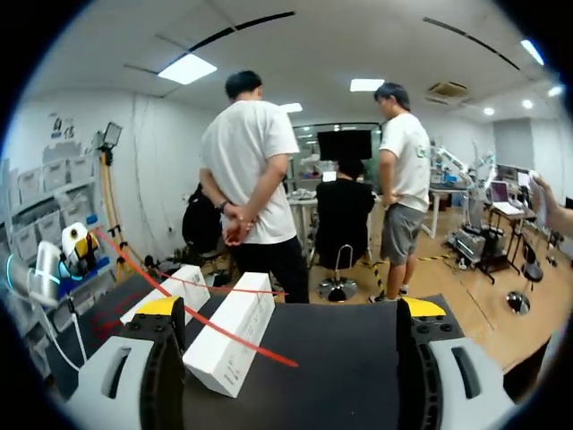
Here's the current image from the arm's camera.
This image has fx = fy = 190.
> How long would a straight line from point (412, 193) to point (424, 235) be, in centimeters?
205.1 cm
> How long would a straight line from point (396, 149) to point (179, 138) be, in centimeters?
332.1 cm
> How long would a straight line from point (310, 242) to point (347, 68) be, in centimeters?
272.1 cm
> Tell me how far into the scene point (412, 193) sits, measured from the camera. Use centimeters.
92.7 cm
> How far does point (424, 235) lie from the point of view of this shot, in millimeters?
2399 mm
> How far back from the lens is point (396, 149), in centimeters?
84.5 cm
